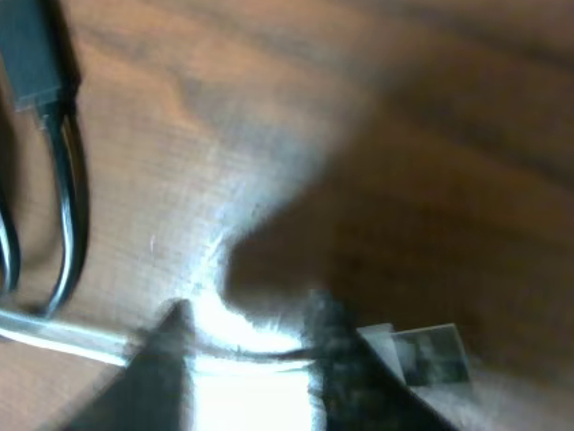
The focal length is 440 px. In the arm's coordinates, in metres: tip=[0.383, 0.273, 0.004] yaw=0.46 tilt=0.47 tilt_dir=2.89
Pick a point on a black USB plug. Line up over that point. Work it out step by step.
Black USB plug: at (22, 27)
Where the gripper would land: (259, 323)
Error right in the image ≈ -0.060 m
Error up in the image ≈ 0.071 m
Image right, in the arm's axes = (cos(yaw), sin(yaw)) = (cos(0.46), sin(0.46)) = (0.896, 0.444)
Image up, in the arm's axes = (-sin(yaw), cos(yaw)) = (-0.444, 0.896)
Move = error right · image right + error up · image up = -0.060 · (0.896, 0.444) + 0.071 · (-0.444, 0.896) = (-0.085, 0.037) m
Target = tip + move = (0.383, 0.273) + (-0.085, 0.037) = (0.298, 0.310) m
Distance to move = √((-0.085)² + 0.037²) = 0.093 m
Lined up to begin with (within 0.02 m)? 0.093 ≥ 0.02, so no
